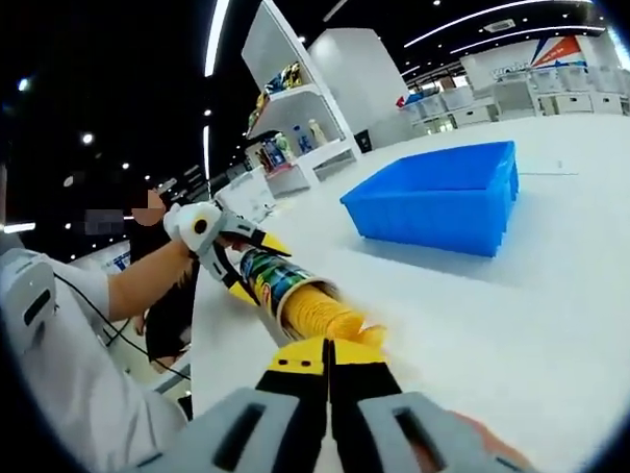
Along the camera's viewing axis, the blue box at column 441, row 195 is 175 millimeters out.
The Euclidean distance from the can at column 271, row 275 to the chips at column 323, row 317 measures 104 millimeters.
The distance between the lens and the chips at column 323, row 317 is 138 millimeters.
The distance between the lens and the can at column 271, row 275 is 228 millimeters.
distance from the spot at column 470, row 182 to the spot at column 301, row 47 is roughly 1259 millimeters
